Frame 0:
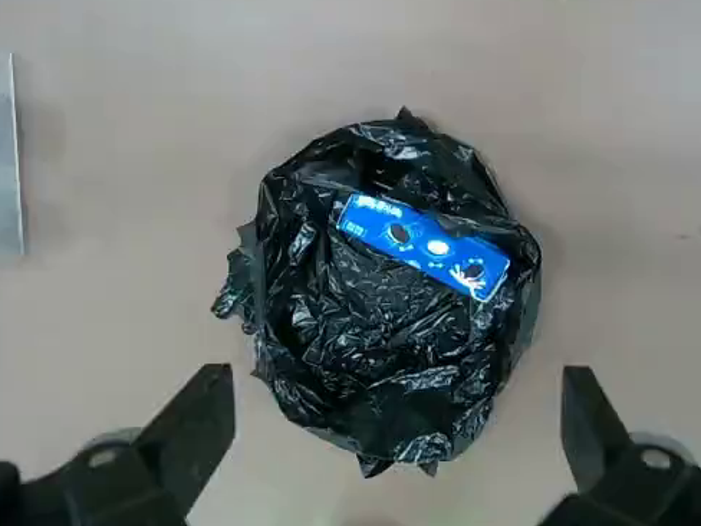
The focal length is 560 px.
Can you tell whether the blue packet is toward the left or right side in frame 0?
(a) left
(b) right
b

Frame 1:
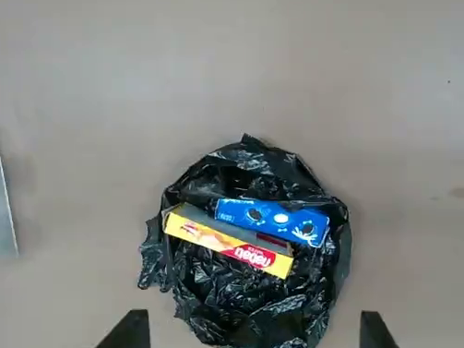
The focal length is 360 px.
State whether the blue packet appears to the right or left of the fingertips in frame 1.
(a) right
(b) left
a

